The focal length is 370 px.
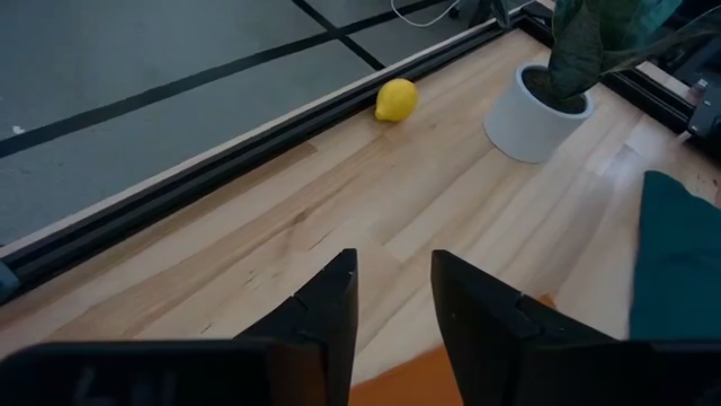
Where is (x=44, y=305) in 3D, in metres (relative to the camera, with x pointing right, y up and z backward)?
(-0.209, -0.065, -0.238)

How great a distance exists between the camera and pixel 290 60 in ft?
5.88

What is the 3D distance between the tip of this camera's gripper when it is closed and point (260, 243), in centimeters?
21.2

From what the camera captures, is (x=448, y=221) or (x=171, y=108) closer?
(x=448, y=221)

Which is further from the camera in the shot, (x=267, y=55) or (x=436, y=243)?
(x=267, y=55)

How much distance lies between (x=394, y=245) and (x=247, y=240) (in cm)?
12.7

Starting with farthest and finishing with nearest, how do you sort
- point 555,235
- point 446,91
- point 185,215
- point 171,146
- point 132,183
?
point 171,146, point 132,183, point 446,91, point 555,235, point 185,215

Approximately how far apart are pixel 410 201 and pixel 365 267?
0.293 ft

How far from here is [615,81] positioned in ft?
1.94

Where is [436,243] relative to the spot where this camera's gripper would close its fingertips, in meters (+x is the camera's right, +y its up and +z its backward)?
(0.059, -0.015, -0.232)

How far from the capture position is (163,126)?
1.38 meters

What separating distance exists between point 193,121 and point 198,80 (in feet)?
0.81

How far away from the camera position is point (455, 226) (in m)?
0.36

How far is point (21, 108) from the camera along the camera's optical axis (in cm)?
126.8

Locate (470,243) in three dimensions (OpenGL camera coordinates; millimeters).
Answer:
(103, -35, -351)

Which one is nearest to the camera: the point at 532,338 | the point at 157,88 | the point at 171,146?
the point at 532,338

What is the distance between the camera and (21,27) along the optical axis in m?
1.48

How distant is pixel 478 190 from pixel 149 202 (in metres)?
0.31

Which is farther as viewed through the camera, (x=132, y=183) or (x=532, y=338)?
(x=132, y=183)

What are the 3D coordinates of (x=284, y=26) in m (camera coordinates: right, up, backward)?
(-0.419, 0.963, -1.940)

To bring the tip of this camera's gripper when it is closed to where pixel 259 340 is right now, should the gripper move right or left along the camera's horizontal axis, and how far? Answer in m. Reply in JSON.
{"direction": "left", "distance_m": 0.021}

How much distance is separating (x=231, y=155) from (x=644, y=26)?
1.264 feet

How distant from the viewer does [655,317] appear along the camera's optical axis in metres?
0.35

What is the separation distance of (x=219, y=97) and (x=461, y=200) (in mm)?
1425

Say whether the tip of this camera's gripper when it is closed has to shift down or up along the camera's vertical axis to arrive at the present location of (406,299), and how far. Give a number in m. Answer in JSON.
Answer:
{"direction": "down", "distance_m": 0.058}

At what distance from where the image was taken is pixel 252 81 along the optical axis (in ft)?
5.37

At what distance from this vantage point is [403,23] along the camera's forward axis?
2.27m
